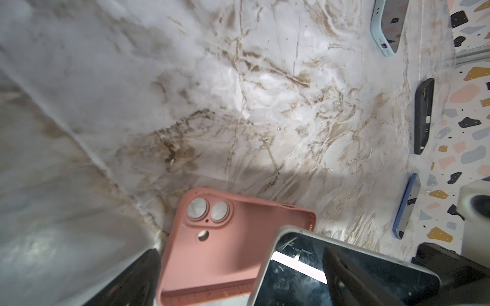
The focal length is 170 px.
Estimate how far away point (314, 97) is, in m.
0.173
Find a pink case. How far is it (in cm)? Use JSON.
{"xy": [210, 270], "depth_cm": 13.0}
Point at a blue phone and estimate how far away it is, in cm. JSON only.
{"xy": [412, 190], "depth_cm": 40.5}
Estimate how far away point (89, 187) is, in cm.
8.5
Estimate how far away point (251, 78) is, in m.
0.129
